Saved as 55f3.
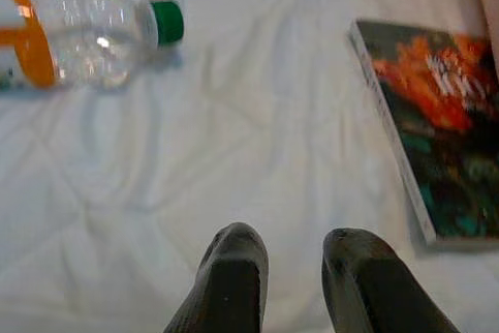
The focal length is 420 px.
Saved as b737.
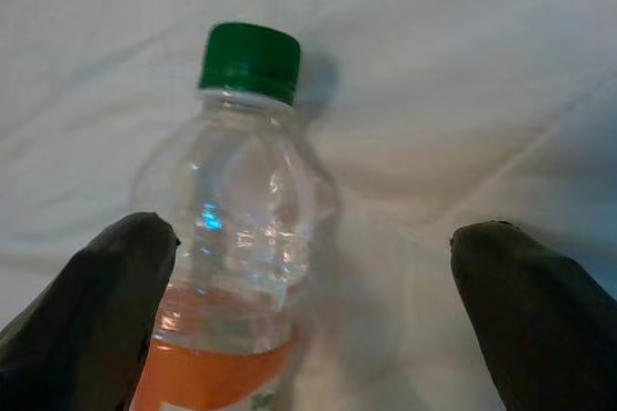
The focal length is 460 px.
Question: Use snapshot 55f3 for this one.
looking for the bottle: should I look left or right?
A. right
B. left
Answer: B.

